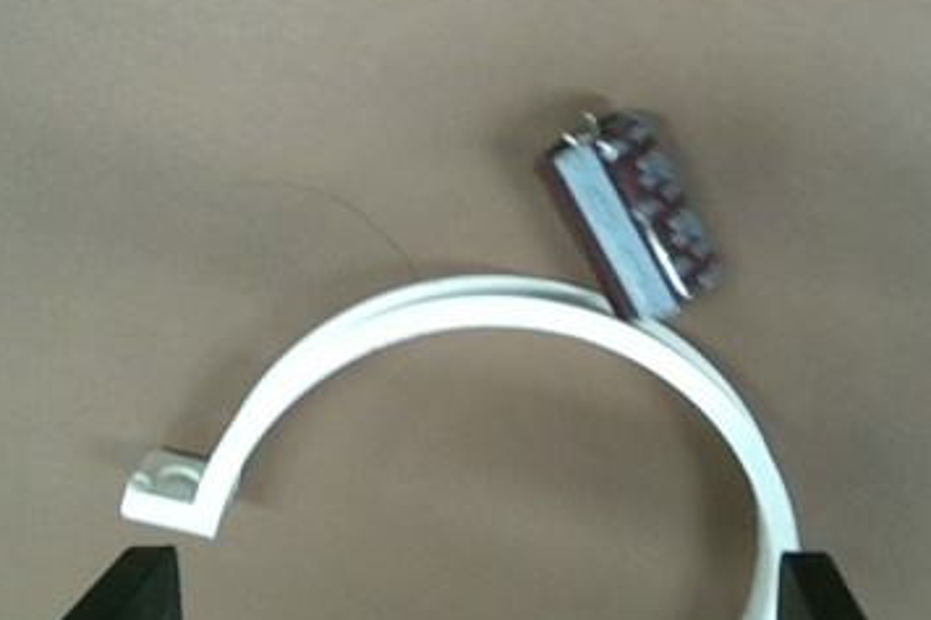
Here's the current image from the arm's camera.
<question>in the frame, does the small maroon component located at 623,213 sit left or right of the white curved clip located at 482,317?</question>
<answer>right</answer>
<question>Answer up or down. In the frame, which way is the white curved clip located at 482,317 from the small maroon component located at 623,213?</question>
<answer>down</answer>
